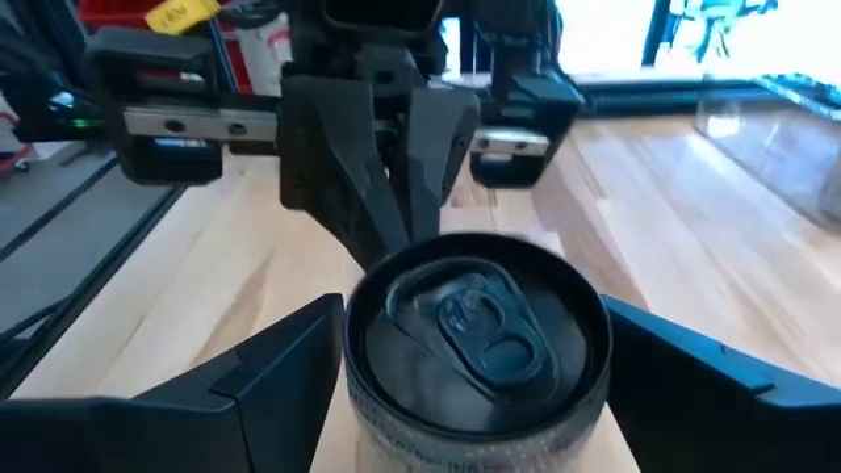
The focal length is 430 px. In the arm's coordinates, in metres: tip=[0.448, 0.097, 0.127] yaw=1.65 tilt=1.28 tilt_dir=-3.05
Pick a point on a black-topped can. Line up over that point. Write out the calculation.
Black-topped can: pixel (477, 330)
Spot straight below the gripper: (470, 310)
Offset right in the image ~ 0.001 m
Offset up in the image ~ -0.015 m
Image right, in the arm's axes = (cos(yaw), sin(yaw)) = (cos(1.65), sin(1.65)) = (-0.079, 0.997)
Image up, in the arm's axes = (-sin(yaw), cos(yaw)) = (-0.997, -0.079)
Move = offset right * image right + offset up * image up = 0.001 * (-0.079, 0.997) + (-0.015) * (-0.997, -0.079) = (0.015, 0.002) m
New position = tip + move = (0.448, 0.097) + (0.015, 0.002) = (0.463, 0.099) m
Distance to move = sqrt(0.015**2 + 0.002**2) = 0.015 m
Lined up already (within 0.02 m)? 0.015 < 0.02, so yes
